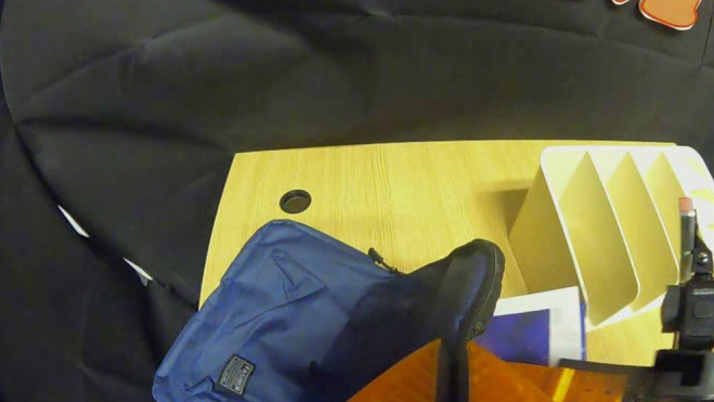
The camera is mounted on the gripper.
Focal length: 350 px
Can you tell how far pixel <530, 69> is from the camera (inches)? 19.2 inches.
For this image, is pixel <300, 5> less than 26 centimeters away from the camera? No.
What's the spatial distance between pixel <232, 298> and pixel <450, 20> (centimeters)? 48.2 centimeters.
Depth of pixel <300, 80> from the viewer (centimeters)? 51.7 centimeters.
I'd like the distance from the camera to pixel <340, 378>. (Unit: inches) 12.1 inches.
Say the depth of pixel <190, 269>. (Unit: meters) 0.831 meters.
